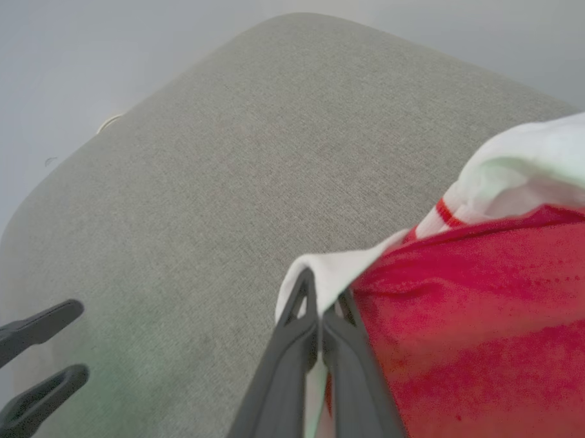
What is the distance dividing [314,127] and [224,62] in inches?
8.52

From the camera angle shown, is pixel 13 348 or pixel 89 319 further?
pixel 89 319

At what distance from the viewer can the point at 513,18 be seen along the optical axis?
0.394 meters

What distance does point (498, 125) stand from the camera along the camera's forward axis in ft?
0.743

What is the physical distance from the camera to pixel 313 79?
1.083 ft

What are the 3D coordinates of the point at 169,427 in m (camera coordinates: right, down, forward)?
(-0.075, 0.128, 0.188)

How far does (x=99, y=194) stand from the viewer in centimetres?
35.1

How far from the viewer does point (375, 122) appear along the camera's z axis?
0.864 ft

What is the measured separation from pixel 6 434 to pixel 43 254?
0.257 m

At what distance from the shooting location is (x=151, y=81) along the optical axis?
35.26 inches

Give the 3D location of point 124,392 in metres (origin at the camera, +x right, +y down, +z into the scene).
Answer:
(-0.115, 0.119, 0.215)

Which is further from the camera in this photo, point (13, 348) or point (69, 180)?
point (69, 180)

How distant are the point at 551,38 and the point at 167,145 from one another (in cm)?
46.8

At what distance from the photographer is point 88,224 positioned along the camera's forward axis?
329mm

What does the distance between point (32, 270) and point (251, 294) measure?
269 mm

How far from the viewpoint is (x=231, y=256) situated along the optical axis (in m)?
0.236

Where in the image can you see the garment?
(517,324)
